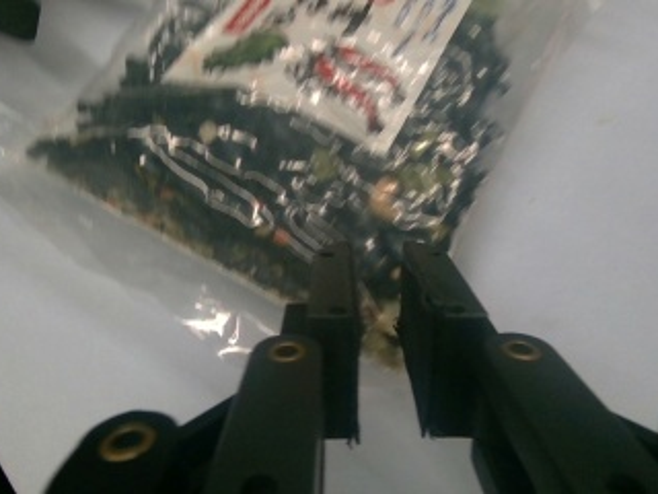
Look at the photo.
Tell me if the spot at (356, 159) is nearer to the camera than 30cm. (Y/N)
Y
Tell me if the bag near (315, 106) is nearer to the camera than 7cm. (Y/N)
N
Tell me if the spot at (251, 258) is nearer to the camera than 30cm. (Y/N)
Y
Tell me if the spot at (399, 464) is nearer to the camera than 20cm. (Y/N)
Y
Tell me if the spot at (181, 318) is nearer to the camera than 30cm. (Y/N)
Y
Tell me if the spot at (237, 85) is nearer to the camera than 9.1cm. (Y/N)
N
